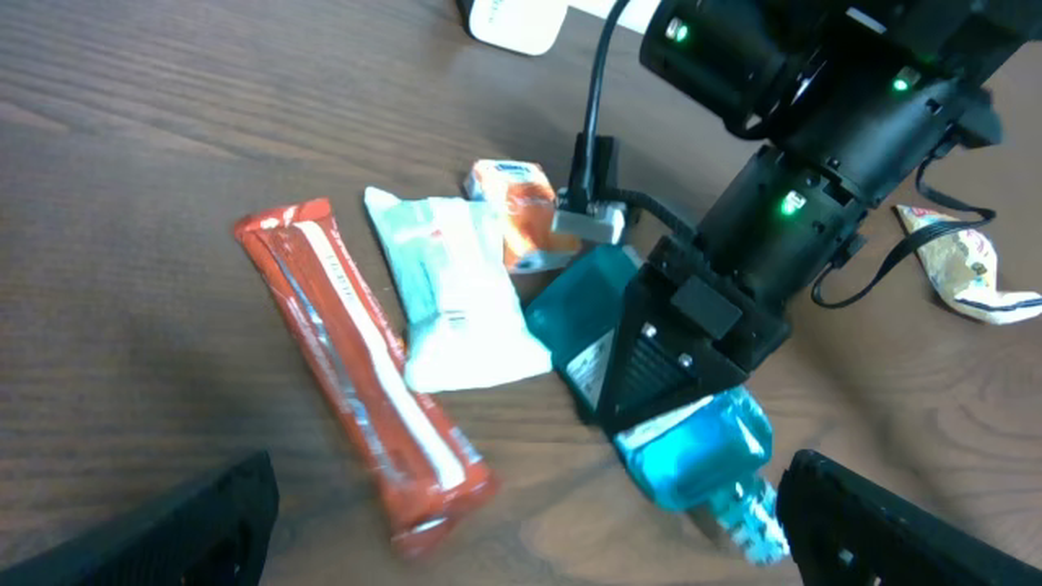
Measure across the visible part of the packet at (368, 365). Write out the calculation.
Real size ≈ 17.5 cm
Edges: (287, 207), (452, 526)
Apparent size = √((452 - 287)² + (526 - 207)²) = 359 px
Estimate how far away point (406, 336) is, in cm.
27.0
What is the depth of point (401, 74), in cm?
39.9
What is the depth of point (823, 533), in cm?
8.2
